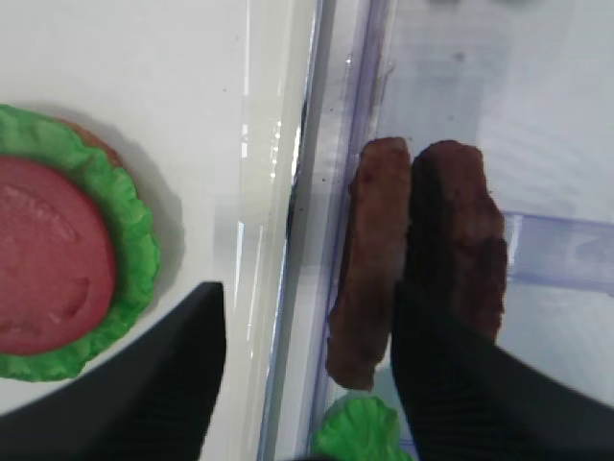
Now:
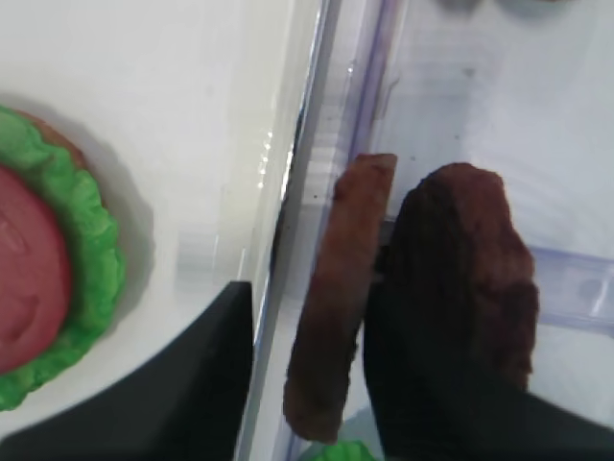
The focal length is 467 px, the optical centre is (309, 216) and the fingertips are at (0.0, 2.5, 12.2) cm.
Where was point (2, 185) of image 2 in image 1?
[52, 184]
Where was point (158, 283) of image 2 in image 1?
[190, 264]
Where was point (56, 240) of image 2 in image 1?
[100, 229]
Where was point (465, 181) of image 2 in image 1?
[449, 155]
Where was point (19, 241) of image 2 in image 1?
[70, 231]
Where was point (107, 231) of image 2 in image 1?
[143, 220]
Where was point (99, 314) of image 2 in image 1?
[141, 291]
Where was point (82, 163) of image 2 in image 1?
[117, 162]
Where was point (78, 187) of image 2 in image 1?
[115, 183]
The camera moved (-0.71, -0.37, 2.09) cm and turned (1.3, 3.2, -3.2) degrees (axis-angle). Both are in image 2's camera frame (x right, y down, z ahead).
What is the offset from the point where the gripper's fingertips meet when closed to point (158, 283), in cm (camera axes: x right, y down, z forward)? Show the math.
Same point in image 1: (190, 264)
Lens distortion: small
Corrected for the turn = (190, 264) rotated by (-1.3, -3.2, 3.2) degrees = (159, 268)
Parallax in y = 268 − 283 = -15 px
Pixels from centre = 268 − 216 = 52 px
Depth = (focal length × move down − pixels from centre × move ahead) ÷ parallax = (467 × (-0.37) − 52 × 2.09) ÷ (-15) = (-172.79 − 108.68) ÷ (-15) = -281.47 ÷ (-15) = 18.8 cm
Right of the camera = (x − centre x) × depth ÷ focal length = (158 − 309) × 18.8 ÷ 467 = -6.1 cm
Down from the camera = (y − centre y) × depth ÷ focal length = (283 − 216) × 18.8 ÷ 467 = 2.7 cm
Offset = (right, down, depth) − fingertips = (-6.1, 2.7, 18.8) − (0.0, 2.5, 12.2) = (-6.1, 0.2, 6.6) cm
Between the fingers? no
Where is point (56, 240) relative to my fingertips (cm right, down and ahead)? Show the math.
Same point in image 1: (100, 229)
Lens distortion: small
Corrected for the turn = (100, 229) rotated by (-1.3, -3.2, 3.2) degrees = (67, 227)
Parallax in y = 227 − 240 = -13 px
Pixels from centre = 227 − 216 = 11 px
Depth = (focal length × move down − pixels from centre × move ahead) ÷ parallax = (467 × (-0.37) − 11 × 2.09) ÷ (-13) = (-172.79 − 22.99) ÷ (-13) = -195.78 ÷ (-13) = 15.1 cm
Right of the camera = (x − centre x) × depth ÷ focal length = (56 − 309) × 15.1 ÷ 467 = -8.2 cm
Down from the camera = (y − centre y) × depth ÷ focal length = (240 − 216) × 15.1 ÷ 467 = 0.8 cm
Offset = (right, down, depth) − fingertips = (-8.2, 0.8, 15.1) − (0.0, 2.5, 12.2) = (-8.2, -1.7, 2.9) cm
Between the fingers? no
